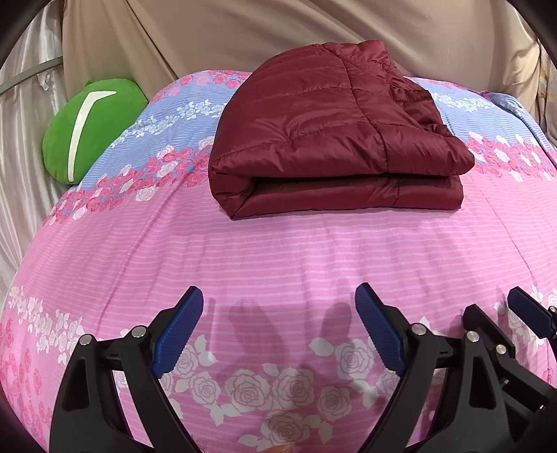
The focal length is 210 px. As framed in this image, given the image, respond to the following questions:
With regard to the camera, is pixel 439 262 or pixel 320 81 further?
pixel 320 81

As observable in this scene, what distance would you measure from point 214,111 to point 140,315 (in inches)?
15.99

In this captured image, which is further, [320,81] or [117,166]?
[117,166]

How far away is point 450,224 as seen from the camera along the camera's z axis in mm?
150

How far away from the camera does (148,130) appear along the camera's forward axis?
1.313ft

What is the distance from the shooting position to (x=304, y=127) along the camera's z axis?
15.7 cm

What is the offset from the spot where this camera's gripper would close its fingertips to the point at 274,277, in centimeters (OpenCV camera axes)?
(-0.3, -0.2, 1.4)

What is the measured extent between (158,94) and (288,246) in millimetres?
564

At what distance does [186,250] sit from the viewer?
6.77 inches

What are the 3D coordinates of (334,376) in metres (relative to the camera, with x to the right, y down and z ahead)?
(0.030, 0.079, 0.093)

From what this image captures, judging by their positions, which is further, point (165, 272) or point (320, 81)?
point (320, 81)

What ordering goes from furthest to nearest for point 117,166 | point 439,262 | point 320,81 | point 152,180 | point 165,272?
point 117,166
point 152,180
point 320,81
point 165,272
point 439,262

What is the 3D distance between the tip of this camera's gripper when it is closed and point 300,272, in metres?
0.021

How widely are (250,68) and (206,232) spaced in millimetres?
484

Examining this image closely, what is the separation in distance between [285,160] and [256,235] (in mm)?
64

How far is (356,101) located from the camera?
167mm

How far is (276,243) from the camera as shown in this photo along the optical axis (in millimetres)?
165

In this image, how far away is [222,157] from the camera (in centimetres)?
15.6

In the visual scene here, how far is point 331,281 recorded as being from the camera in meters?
0.136

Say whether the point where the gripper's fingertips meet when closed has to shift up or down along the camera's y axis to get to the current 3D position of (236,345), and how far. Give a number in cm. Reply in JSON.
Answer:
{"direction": "down", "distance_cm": 3.5}

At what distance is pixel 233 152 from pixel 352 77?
166 millimetres

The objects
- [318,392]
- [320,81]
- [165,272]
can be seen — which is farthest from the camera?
[320,81]

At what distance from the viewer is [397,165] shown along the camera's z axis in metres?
0.143

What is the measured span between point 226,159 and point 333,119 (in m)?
0.092

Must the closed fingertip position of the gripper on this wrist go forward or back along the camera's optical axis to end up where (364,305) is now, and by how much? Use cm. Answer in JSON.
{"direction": "back", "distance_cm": 3.1}

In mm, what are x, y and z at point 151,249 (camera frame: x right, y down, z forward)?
(-119, 19, 176)

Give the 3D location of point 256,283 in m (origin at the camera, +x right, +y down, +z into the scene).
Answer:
(-0.015, 0.037, 0.142)
